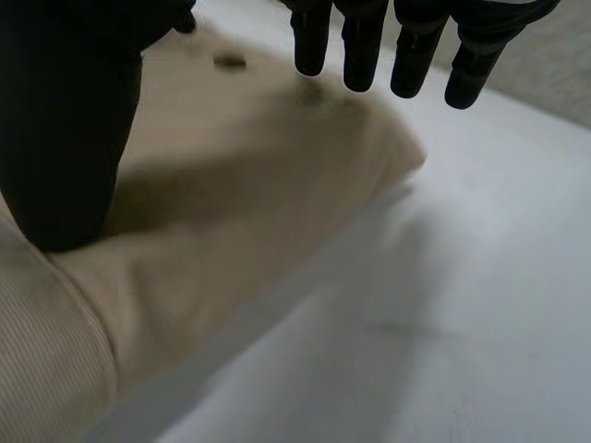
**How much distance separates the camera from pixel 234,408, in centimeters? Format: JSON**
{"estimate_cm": 12.3}

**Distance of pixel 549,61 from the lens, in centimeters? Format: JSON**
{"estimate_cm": 49.0}

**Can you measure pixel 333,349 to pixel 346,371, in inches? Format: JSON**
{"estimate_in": 0.4}

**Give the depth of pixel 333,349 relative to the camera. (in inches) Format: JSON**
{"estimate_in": 5.8}

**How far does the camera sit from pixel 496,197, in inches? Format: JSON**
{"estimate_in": 11.0}

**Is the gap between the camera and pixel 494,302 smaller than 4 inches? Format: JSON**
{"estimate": false}

